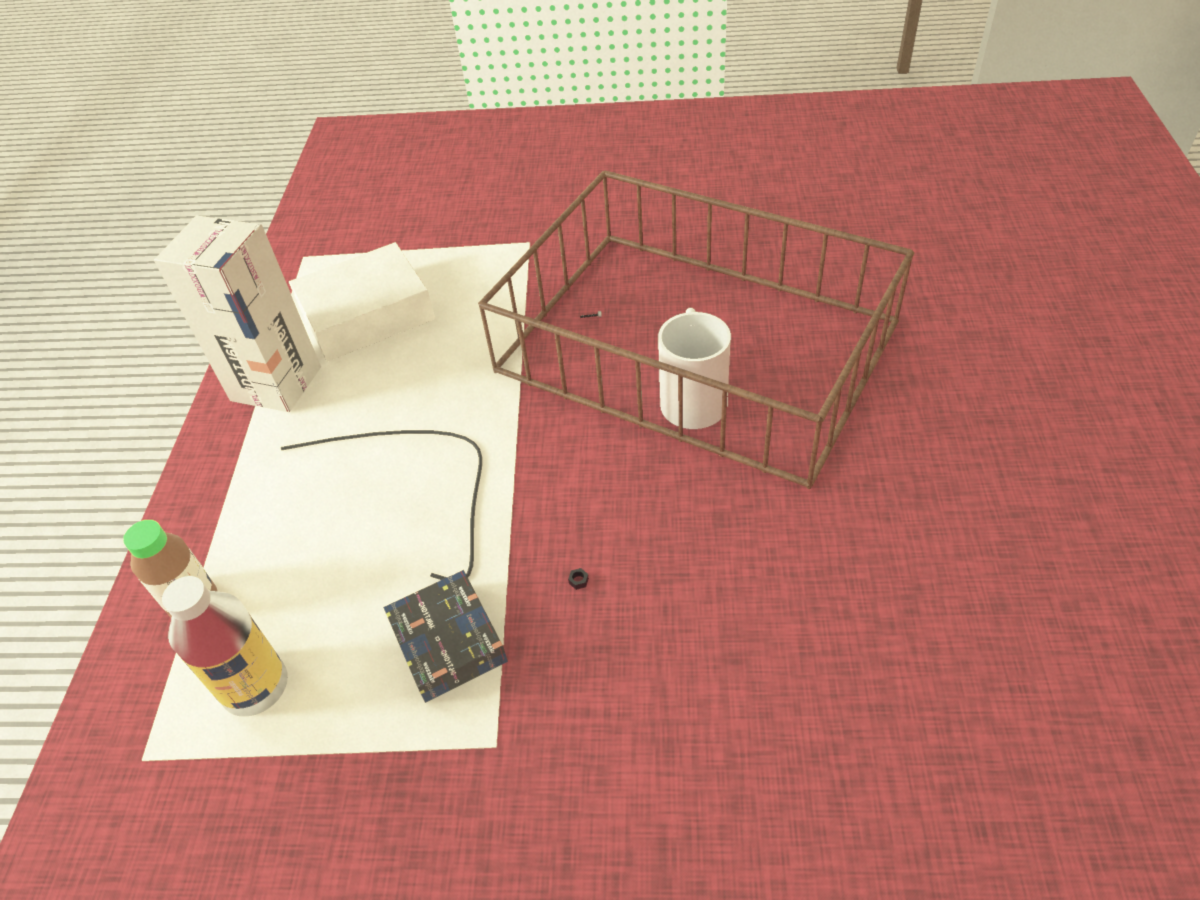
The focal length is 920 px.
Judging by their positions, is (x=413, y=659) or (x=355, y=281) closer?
(x=413, y=659)

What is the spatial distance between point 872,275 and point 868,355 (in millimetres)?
186

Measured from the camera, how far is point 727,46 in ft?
10.61

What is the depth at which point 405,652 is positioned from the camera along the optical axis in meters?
0.76

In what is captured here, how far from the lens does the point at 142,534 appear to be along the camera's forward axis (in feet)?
2.51

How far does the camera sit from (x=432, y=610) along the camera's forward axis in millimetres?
785

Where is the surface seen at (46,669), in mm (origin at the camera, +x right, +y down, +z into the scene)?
(-1079, 428, 1799)

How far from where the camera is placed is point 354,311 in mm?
1024

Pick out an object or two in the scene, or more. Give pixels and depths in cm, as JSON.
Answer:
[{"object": "box", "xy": [240, 311], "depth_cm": 88.3}, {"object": "bottle", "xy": [224, 647], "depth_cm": 69.2}]

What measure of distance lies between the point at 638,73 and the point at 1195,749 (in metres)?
1.53

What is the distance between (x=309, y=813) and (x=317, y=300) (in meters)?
0.56

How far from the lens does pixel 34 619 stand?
1.88 meters

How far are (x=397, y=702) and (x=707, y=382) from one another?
0.39 m

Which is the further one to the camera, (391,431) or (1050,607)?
(391,431)

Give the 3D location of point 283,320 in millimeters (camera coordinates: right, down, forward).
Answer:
(-326, -133, 950)

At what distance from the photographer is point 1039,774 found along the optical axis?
0.69 meters

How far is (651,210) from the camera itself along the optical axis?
3.885 ft

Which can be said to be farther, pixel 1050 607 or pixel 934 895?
pixel 1050 607
